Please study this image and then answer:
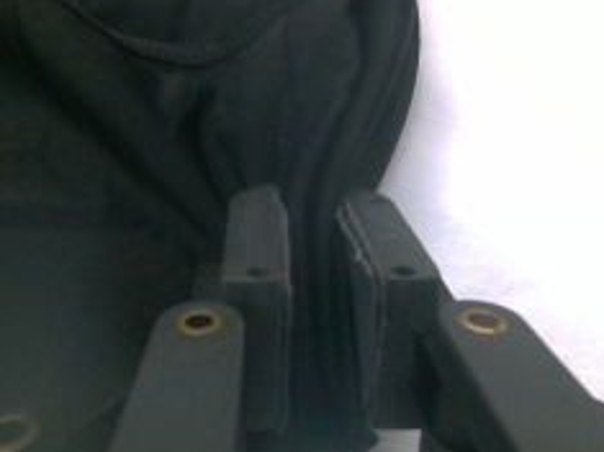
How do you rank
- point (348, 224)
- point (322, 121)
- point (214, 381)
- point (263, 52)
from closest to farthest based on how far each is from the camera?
point (214, 381)
point (348, 224)
point (322, 121)
point (263, 52)

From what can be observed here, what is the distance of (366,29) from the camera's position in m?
0.14

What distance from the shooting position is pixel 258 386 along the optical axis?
0.264ft

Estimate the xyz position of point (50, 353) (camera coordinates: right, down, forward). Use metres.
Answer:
(-0.060, 0.030, 0.130)

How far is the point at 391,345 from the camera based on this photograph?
0.08 m

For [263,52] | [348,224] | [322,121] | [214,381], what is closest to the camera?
[214,381]

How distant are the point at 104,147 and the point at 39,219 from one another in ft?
0.09

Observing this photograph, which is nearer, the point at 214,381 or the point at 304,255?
the point at 214,381

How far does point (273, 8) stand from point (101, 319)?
3.98 inches

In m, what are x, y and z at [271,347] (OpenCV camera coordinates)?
(-0.005, 0.017, 0.080)

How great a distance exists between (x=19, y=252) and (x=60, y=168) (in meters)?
0.03

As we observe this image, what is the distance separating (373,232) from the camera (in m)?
0.09

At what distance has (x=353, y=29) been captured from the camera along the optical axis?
147 mm

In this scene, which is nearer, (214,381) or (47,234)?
(214,381)

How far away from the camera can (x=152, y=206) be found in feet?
0.48

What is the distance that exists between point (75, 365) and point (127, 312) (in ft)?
0.06

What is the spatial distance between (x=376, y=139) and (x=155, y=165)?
57 millimetres

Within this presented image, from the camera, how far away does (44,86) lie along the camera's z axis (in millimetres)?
165

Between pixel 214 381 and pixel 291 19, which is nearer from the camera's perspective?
pixel 214 381

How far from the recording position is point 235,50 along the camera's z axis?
161 mm

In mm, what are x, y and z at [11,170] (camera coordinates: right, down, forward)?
(-85, -16, 156)

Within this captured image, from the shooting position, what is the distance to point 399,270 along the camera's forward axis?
78mm

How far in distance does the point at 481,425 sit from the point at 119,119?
0.417 feet
